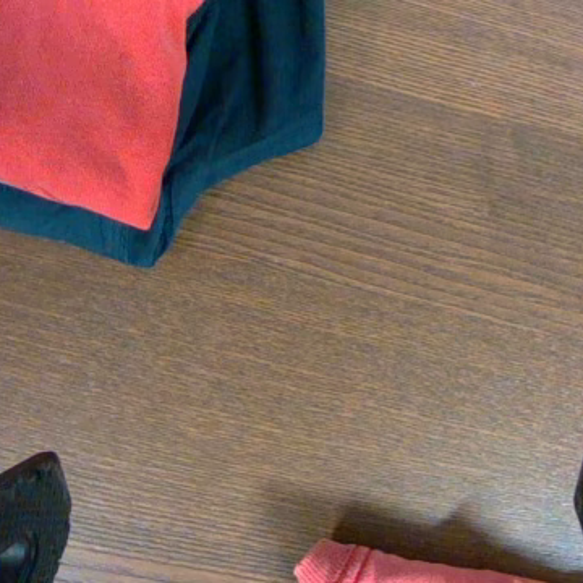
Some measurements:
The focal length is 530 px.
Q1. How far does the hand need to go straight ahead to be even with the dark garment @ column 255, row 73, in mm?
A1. 202

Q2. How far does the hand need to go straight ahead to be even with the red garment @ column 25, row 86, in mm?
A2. 101

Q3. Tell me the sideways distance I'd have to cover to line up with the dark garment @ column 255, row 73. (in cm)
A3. left: 3.5

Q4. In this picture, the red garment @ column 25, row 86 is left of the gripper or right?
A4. left

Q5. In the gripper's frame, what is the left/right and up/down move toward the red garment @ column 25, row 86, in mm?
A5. left: 92 and up: 59

